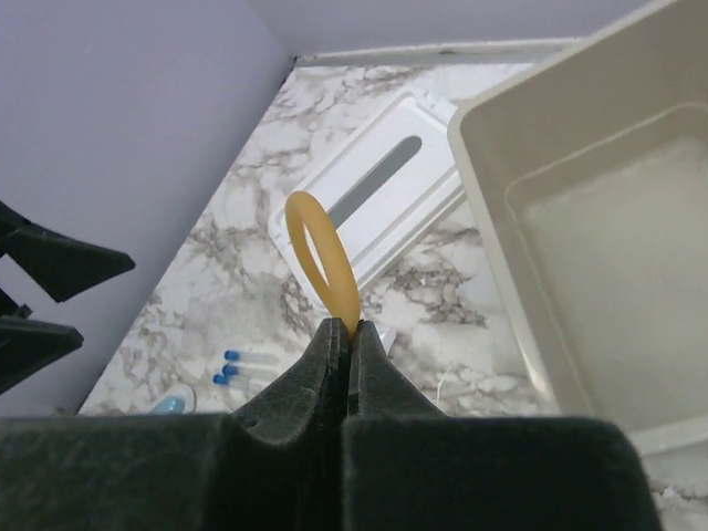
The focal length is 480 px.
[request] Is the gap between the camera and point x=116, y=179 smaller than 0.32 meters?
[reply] no
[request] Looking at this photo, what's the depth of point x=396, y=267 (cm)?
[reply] 54.5 centimeters
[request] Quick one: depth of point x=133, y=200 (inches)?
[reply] 31.1 inches
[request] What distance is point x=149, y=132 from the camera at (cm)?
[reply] 78.1 centimeters
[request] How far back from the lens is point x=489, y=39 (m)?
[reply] 0.633 meters
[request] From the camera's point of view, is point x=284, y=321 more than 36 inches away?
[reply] no
